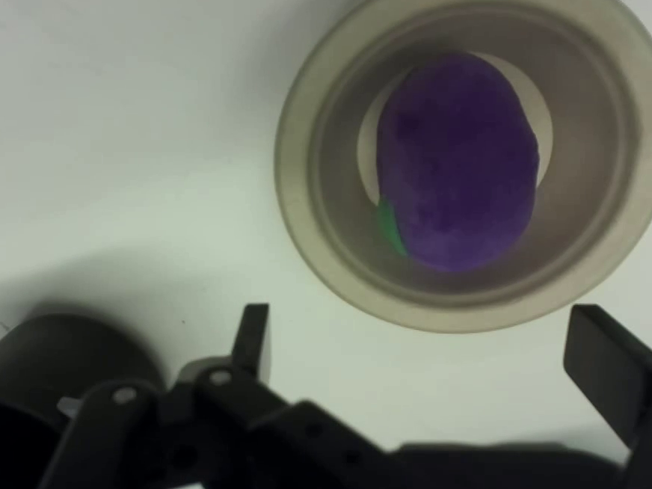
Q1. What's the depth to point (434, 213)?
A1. Depth: 0.200 m.

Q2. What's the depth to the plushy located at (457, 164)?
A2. Depth: 0.190 m.

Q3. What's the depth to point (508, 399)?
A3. Depth: 0.323 m.

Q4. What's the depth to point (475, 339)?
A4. Depth: 0.306 m.

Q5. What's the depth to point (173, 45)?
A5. Depth: 0.248 m.

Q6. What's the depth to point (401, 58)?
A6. Depth: 0.226 m.

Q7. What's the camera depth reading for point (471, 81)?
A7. Depth: 0.198 m.

